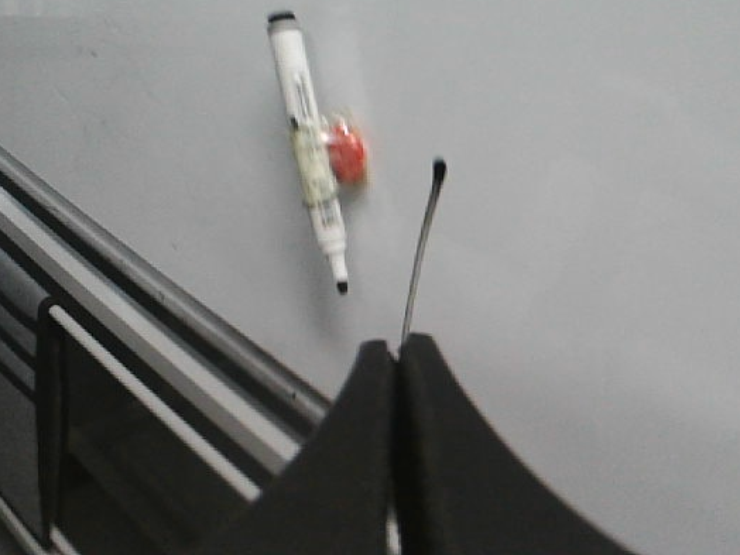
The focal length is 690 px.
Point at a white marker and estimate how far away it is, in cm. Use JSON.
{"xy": [287, 40], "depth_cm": 31.5}
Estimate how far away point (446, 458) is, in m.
0.077
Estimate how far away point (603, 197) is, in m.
0.255
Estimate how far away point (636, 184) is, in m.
0.246
